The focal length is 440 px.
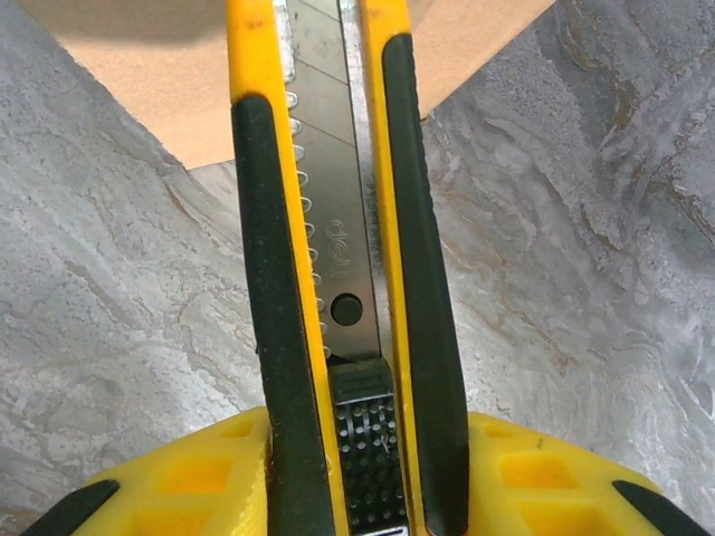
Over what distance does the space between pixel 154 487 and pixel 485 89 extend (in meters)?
0.256

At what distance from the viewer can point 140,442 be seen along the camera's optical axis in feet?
0.708

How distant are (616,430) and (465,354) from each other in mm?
119

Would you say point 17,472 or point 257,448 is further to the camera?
point 17,472

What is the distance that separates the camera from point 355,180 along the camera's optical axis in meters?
0.081

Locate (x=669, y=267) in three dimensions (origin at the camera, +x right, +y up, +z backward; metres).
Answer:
(0.205, 0.001, -0.285)

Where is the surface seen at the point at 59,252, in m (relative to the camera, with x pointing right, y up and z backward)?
(-0.143, 0.007, -0.206)

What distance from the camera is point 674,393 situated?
287mm

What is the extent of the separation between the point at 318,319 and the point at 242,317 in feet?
0.507

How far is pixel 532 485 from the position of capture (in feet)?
0.232

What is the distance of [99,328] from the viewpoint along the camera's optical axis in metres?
0.211

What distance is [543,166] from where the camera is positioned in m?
0.263

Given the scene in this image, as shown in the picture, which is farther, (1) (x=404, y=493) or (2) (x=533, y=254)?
(2) (x=533, y=254)

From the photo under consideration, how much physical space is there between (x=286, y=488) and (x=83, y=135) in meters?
0.207

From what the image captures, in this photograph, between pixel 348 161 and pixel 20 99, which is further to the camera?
pixel 20 99

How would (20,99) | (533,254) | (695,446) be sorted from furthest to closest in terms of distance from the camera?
(695,446), (533,254), (20,99)

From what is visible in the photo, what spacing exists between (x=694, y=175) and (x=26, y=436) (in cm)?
41.5

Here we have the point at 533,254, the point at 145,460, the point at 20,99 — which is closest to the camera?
the point at 145,460

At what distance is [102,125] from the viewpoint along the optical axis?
209 millimetres

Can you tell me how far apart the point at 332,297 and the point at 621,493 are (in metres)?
0.053

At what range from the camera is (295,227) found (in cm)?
7.3

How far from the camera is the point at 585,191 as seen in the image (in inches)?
10.61

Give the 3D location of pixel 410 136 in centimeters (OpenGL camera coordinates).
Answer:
(0.9, 2.3, -7.6)
